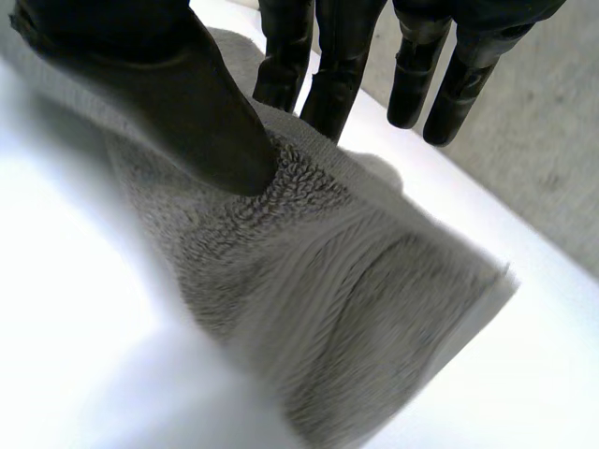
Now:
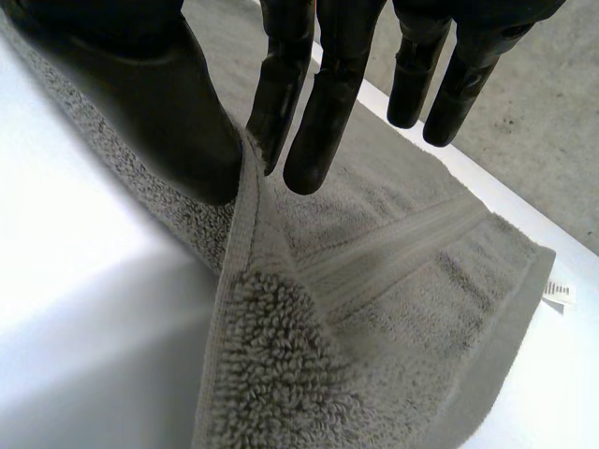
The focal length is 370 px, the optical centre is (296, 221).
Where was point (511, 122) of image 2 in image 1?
[556, 179]
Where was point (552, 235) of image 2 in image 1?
[598, 298]
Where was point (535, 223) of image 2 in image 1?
[579, 285]
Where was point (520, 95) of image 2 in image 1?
[567, 154]
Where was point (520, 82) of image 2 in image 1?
[567, 142]
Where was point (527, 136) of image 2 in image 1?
[573, 194]
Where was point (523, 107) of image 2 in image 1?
[569, 166]
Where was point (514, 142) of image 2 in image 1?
[559, 200]
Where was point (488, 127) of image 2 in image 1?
[532, 183]
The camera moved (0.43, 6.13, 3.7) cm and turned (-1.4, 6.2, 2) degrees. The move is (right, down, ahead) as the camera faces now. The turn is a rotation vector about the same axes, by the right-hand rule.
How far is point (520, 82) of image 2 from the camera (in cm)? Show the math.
Same point in image 1: (567, 142)
Lens distortion: small
Corrected for the turn = (567, 142) rotated by (1.4, -6.2, -2) degrees = (508, 130)
Shift in y = 130 − 82 = 48 px
Pixels from centre = 130 − 221 = -91 px
Depth = (focal length × move down − pixels from centre × move ahead) ÷ shift = (370 × 6.13 − (-91) × 3.7) ÷ 48 = (2268.1 − (-336.7)) ÷ 48 = 2604.8 ÷ 48 = 54.3 cm
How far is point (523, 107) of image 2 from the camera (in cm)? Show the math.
Same point in image 1: (569, 166)
Lens distortion: small
Corrected for the turn = (569, 166) rotated by (1.4, -6.2, -2) degrees = (510, 153)
Shift in y = 153 − 107 = 46 px
Pixels from centre = 153 − 221 = -68 px
Depth = (focal length × move down − pixels from centre × move ahead) ÷ shift = (370 × 6.13 − (-68) × 3.7) ÷ 46 = (2268.1 − (-251.6)) ÷ 46 = 2519.7 ÷ 46 = 54.8 cm
